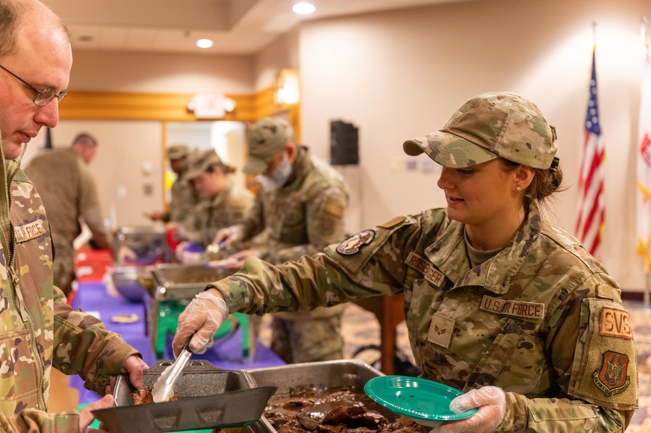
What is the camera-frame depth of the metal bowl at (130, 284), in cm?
309.8
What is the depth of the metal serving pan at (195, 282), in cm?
254.9
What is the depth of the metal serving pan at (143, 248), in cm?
401.2
